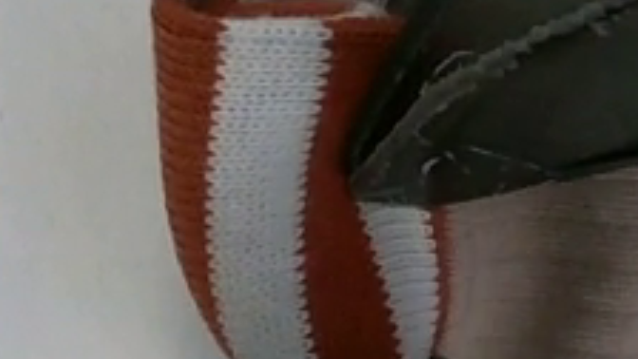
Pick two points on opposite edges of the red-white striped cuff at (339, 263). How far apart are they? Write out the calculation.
Actual size ≈ 2.8 cm
Opposite edges: (185, 278), (438, 255)
Size in pixels = √((438 - 185)² + (278 - 255)²) = 254 px
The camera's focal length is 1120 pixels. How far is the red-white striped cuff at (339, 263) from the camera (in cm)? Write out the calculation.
Distance from the camera = focal length · actual size / size in pixels = 1120 · 2.8 / 254 = 12.3 cm
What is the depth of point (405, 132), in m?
0.110
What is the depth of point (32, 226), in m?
0.142
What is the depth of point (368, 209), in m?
0.121
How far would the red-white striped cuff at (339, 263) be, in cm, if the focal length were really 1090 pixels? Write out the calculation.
Distance from the camera = focal length · actual size / size in pixels = 1090 · 2.8 / 254 = 12.0 cm
